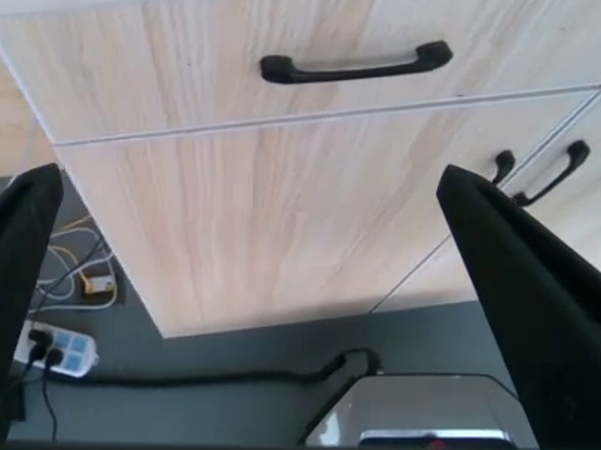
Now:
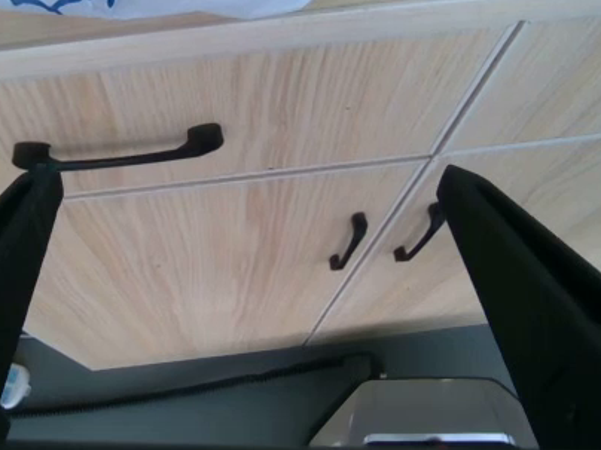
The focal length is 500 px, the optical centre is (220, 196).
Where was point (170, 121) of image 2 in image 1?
[408, 36]
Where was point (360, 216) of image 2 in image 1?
[507, 153]
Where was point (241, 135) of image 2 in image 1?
[458, 56]
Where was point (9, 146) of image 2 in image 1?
[257, 59]
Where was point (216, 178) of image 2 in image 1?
[409, 105]
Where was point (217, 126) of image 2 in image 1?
[445, 45]
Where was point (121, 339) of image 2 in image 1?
[212, 299]
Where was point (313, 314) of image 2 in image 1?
[399, 273]
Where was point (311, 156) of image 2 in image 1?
[502, 82]
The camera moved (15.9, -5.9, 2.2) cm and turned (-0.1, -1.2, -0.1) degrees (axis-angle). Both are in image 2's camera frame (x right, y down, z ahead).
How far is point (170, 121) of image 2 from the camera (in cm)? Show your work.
In image 1: (408, 36)
Lens distortion: small
With the camera's turn undone = (408, 36) rotated by (0.1, 1.2, 0.1) degrees = (420, 34)
Shift in x = 420 - 170 = 250 px
Pixels from centre = 420 - 220 = 200 px
Depth = (focal length * move right - pixels from centre * move ahead) / shift = (500 * 15.9 - 200 * 2.2) / 250 = (7950 - 440) / 250 = 7510 / 250 = 30.0 cm
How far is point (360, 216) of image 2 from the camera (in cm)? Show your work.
In image 1: (507, 153)
Lens distortion: small
With the camera's turn undone = (507, 153) rotated by (0.1, 1.2, 0.1) degrees = (521, 152)
Shift in x = 521 - 360 = 161 px
Pixels from centre = 521 - 220 = 301 px
Depth = (focal length * move right - pixels from centre * move ahead) / shift = (500 * 15.9 - 301 * 2.2) / 161 = (7950 - 662.2) / 161 = 7287.8 / 161 = 45.3 cm
